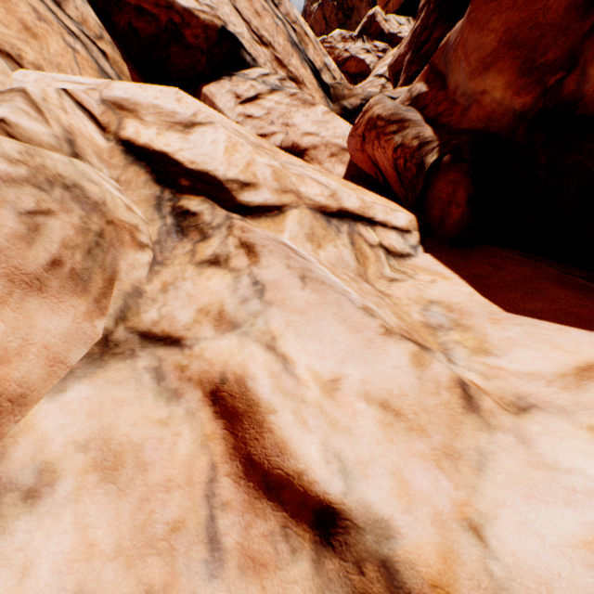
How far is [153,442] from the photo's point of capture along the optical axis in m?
2.54

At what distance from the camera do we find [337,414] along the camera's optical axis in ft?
8.61

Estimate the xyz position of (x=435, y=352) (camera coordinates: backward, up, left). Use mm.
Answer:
(-3143, -584, -1468)

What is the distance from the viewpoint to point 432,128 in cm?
768

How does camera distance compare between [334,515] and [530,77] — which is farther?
[530,77]

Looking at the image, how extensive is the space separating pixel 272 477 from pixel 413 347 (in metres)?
1.76

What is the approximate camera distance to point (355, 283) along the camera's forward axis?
4602 mm

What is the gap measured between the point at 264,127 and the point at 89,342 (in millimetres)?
11328

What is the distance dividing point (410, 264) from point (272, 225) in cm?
276

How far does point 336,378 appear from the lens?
2.89 metres

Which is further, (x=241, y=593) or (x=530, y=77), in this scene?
(x=530, y=77)

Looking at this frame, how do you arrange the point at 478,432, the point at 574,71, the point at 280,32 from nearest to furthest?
the point at 478,432
the point at 574,71
the point at 280,32

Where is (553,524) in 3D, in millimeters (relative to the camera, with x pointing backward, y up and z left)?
(-1866, -1432, -1613)

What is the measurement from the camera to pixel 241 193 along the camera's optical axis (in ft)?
19.3

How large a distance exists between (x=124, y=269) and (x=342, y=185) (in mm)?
5492

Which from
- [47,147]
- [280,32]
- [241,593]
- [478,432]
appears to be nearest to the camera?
[241,593]

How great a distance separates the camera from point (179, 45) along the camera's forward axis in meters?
12.5

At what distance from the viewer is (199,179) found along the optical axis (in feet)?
19.7

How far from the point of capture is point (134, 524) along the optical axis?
2066 millimetres

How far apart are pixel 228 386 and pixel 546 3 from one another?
26.0 feet

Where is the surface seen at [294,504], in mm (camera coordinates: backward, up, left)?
(-2152, -1503, 17)

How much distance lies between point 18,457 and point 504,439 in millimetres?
3795

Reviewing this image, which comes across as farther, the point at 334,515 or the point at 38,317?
the point at 38,317
